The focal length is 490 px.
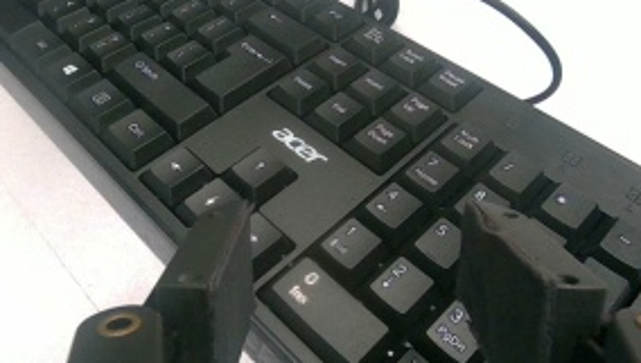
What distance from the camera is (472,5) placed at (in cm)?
26.7

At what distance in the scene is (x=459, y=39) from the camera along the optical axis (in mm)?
246

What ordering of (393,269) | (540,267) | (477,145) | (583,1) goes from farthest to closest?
1. (583,1)
2. (477,145)
3. (393,269)
4. (540,267)

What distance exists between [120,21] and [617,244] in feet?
0.67

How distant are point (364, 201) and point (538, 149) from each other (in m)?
0.06

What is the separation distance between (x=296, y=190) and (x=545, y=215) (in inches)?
3.05

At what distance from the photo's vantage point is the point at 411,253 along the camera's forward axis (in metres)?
0.14

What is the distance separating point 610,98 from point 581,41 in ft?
0.14

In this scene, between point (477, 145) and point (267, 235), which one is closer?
point (267, 235)

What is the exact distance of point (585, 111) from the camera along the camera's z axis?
0.703 feet

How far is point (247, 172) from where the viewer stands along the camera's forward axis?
0.522 feet

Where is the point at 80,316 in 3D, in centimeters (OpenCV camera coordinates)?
(-7.4, 4.2, 14.7)

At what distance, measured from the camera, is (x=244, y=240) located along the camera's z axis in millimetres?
92

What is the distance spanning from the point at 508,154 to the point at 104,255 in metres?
0.14

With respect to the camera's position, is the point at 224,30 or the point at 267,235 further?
the point at 224,30

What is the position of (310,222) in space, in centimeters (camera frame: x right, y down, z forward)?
(-0.3, 1.3, 15.1)

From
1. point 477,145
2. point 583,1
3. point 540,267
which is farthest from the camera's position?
point 583,1

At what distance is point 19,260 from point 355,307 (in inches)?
4.46

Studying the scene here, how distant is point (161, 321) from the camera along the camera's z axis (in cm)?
6.6

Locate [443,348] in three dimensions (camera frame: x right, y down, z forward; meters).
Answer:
(0.031, 0.043, 0.123)

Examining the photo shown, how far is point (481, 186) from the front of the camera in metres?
0.16

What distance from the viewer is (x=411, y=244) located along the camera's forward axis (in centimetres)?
14.4

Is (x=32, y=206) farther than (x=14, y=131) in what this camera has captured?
No
